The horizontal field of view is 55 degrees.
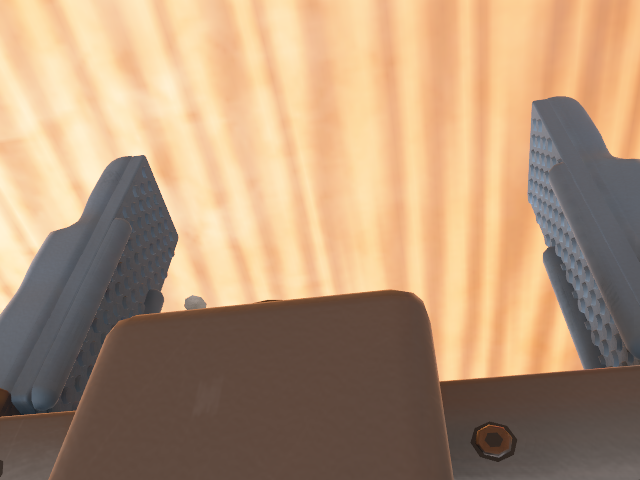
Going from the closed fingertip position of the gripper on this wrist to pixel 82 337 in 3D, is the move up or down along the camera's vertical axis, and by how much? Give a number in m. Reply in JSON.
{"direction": "down", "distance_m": 0.035}

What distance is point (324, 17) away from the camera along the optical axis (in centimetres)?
27.5

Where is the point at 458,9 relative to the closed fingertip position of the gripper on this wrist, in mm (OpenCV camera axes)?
(57, -86, 114)

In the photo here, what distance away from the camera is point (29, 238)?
364 millimetres

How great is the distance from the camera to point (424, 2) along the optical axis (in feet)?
0.885

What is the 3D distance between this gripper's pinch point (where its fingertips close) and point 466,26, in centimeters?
15.6

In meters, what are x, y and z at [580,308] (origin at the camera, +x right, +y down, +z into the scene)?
(0.051, 0.013, 0.119)

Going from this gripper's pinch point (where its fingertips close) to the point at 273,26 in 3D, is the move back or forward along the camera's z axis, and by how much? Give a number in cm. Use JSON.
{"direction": "forward", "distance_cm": 12.1}

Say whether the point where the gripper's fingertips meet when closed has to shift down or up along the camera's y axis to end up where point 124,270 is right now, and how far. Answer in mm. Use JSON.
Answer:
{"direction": "down", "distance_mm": 24}

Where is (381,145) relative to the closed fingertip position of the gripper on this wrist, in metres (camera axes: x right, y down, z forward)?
(0.027, -0.032, 0.159)

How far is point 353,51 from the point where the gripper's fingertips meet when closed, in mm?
146

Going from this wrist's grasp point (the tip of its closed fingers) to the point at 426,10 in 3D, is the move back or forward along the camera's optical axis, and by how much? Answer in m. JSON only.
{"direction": "forward", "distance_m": 0.115}

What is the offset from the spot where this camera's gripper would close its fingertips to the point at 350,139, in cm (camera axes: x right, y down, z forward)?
(1.1, -3.5, 15.7)

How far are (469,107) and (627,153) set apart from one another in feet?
0.291

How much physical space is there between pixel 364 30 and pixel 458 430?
24.1cm

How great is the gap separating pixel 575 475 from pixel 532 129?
3.82 inches

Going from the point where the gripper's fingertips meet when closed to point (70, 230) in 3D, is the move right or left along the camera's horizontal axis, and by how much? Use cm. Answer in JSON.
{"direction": "left", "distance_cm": 5.9}

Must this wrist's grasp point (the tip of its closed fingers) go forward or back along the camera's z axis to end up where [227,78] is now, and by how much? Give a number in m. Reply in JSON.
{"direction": "forward", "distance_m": 0.138}

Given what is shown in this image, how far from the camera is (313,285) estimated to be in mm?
381

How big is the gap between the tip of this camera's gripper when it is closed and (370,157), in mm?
167
